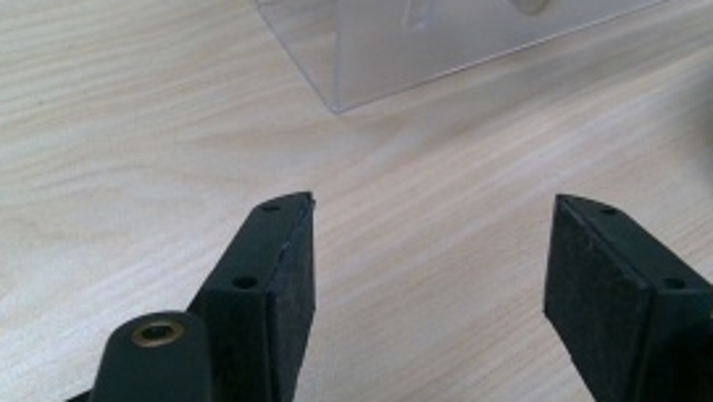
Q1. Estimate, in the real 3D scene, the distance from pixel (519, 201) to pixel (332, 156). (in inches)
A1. 2.4 inches

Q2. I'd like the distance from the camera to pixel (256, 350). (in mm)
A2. 78 millimetres

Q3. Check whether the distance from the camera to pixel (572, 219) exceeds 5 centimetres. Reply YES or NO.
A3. YES

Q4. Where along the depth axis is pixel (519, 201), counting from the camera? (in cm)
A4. 18.2 centimetres

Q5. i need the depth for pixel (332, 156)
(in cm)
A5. 18.7 centimetres

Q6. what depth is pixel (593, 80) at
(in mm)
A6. 220 millimetres

